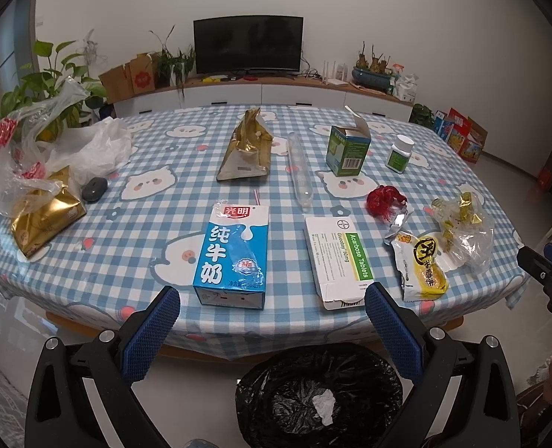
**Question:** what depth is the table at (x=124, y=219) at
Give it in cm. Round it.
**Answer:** 29 cm

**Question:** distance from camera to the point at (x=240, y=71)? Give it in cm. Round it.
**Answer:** 135 cm

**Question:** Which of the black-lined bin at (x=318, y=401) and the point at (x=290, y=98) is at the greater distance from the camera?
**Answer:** the point at (x=290, y=98)

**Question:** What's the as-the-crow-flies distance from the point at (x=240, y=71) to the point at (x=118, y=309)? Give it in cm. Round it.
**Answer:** 165 cm

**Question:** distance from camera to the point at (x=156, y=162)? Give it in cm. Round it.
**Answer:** 39 cm

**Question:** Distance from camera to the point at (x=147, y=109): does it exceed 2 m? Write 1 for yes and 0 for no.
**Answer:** 0

